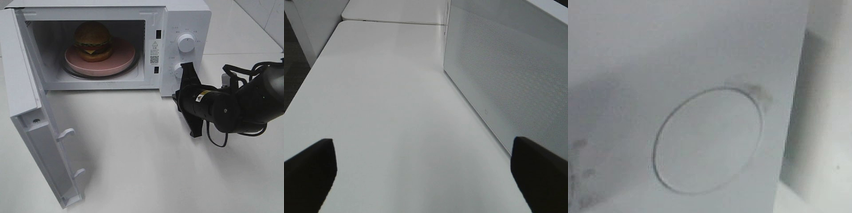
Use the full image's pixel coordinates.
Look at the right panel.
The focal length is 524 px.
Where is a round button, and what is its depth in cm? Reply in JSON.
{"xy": [708, 140], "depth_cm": 14.7}
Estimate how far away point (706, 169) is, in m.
0.152
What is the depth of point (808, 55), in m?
0.175
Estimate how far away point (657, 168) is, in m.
0.142
